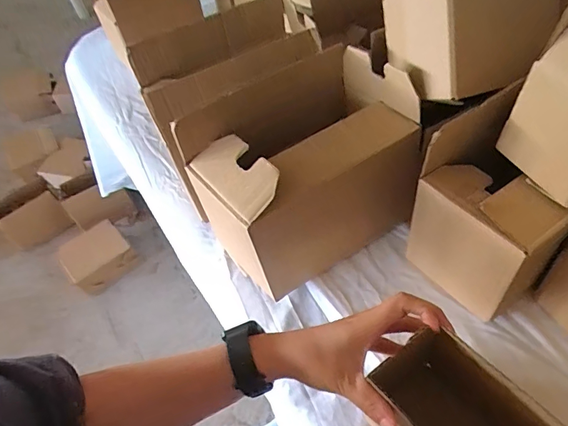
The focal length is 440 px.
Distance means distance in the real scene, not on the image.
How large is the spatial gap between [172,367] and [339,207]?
240 mm

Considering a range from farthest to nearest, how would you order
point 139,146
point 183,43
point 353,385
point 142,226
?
point 142,226
point 139,146
point 183,43
point 353,385

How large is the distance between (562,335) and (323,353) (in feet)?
1.063

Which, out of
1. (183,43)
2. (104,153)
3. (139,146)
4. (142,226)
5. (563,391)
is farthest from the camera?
(142,226)

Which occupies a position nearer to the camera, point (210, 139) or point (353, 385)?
point (353, 385)

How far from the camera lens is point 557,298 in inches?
18.98

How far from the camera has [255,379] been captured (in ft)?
1.227

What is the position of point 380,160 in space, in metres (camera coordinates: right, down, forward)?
(0.108, -0.058, 0.475)

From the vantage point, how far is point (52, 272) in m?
1.323

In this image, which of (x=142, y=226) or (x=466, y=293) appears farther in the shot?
(x=142, y=226)

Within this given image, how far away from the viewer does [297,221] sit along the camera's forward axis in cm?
47.4

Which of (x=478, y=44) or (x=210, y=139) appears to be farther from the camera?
(x=478, y=44)

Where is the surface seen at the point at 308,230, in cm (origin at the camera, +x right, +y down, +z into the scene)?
(2.8, 2.0, 49.4)

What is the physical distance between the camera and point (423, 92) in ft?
1.558

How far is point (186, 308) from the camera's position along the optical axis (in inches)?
52.23

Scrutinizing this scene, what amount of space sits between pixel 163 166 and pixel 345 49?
0.369 m

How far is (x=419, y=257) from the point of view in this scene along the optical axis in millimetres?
532

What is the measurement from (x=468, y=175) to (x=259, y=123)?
0.245 metres

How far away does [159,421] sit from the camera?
14.70 inches

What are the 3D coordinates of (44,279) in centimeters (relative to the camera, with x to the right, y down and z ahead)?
(-69.2, 19.4, 132.5)

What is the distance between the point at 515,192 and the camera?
16.63 inches

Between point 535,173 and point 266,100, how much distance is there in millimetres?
299

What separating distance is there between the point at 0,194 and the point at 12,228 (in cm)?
23.2
